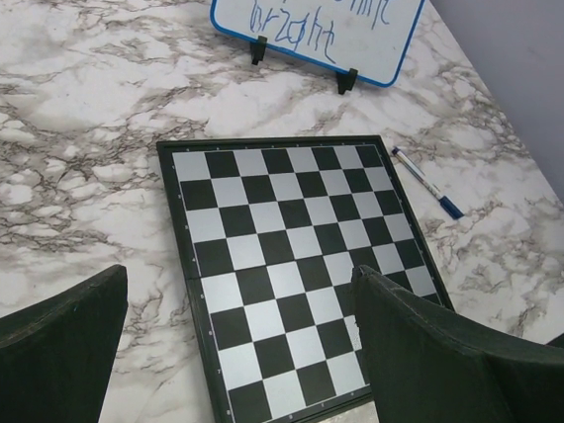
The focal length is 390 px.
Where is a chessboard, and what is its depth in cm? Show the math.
Location: (277, 217)
Endpoints: (285, 140), (343, 410)
Apparent size = sqrt((343 - 285)^2 + (410 - 140)^2) = 276 px
True size: about 31.3 cm
Depth = focal length * true size / apparent size = 390 * 31.3 / 276 = 44.2 cm
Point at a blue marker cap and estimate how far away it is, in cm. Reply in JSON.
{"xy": [444, 201], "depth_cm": 57.0}
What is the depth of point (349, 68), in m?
0.576
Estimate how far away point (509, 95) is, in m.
0.756
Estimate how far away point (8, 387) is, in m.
0.076
